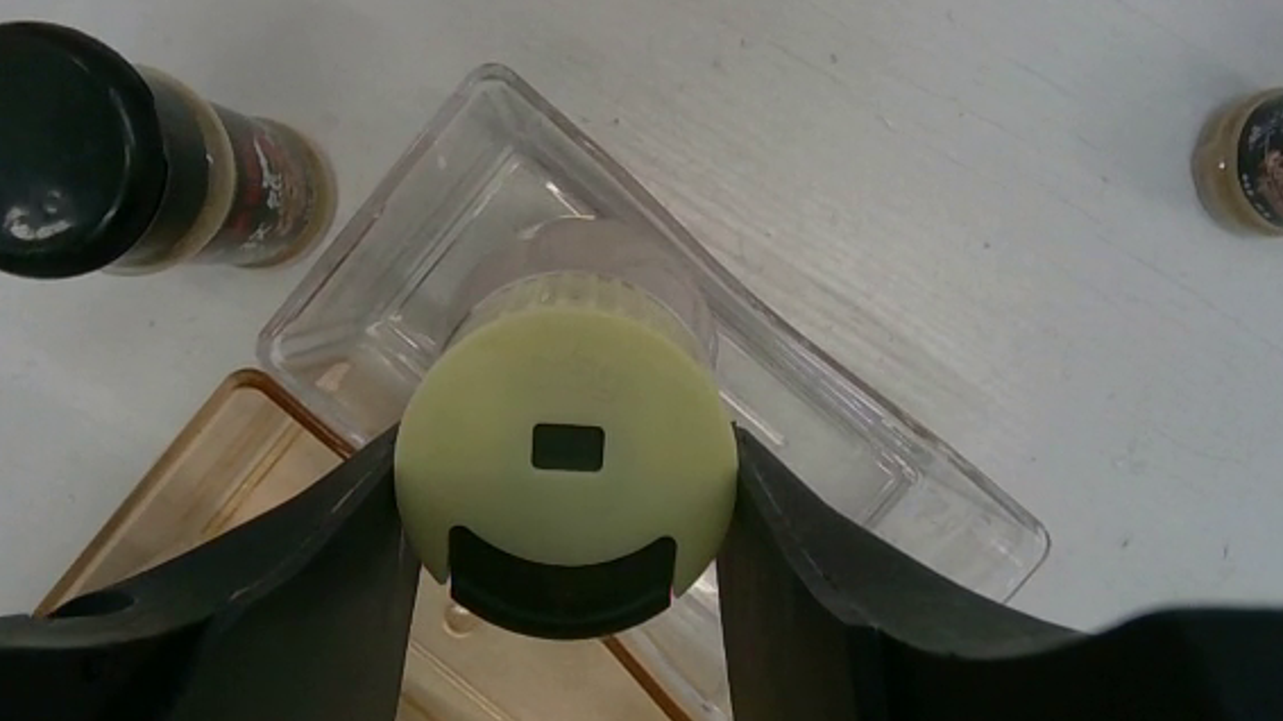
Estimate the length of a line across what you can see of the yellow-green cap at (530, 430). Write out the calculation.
Physical size: about 4.6 cm
Edges: (403, 421), (733, 445)
Size in the image = sqrt((733 - 403)^2 + (445 - 421)^2) = 331 px
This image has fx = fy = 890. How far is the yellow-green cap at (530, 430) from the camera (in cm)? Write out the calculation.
Depth = focal length * physical size / size in the image = 890 * 4.6 / 331 = 12.4 cm
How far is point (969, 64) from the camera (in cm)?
24.3
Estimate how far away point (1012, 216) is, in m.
0.248
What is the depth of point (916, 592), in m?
0.081
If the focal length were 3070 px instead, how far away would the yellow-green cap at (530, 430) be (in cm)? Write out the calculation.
Depth = focal length * physical size / size in the image = 3070 * 4.6 / 331 = 42.7 cm
